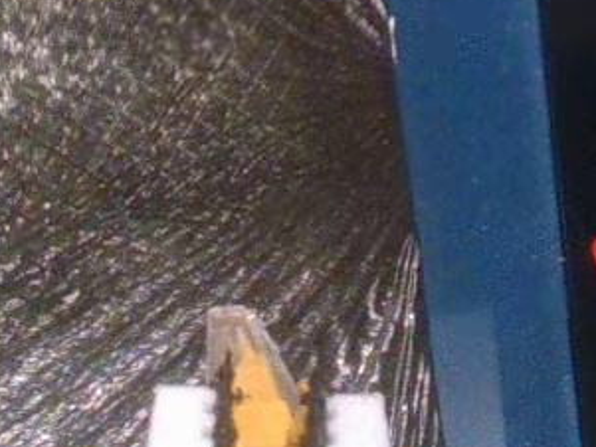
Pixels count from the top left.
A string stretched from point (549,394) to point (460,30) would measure 11.5 centimetres.
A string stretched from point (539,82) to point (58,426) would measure 17.1 centimetres.
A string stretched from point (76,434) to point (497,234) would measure 13.6 centimetres.
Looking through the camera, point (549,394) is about 37.4 centimetres away.
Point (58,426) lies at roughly 31.2 centimetres from the camera.
